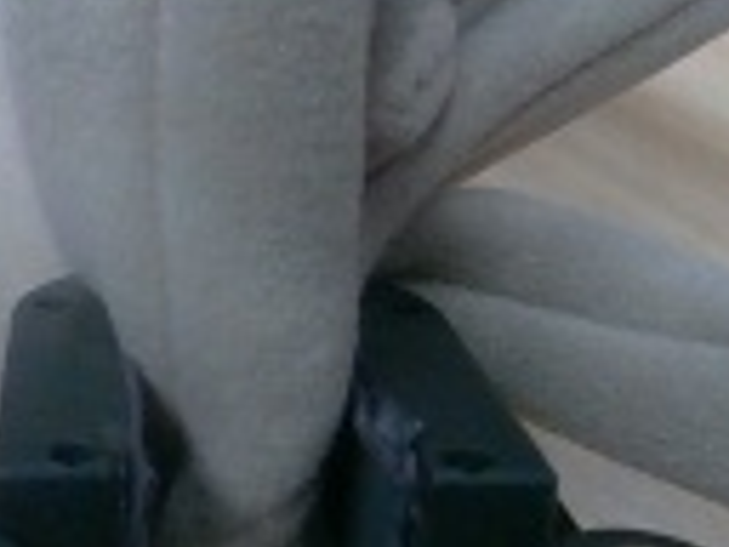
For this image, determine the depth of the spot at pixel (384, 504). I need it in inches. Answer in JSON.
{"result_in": 3.2}
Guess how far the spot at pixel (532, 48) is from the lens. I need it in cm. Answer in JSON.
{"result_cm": 10.5}
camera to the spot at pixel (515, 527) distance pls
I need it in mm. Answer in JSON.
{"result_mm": 76}
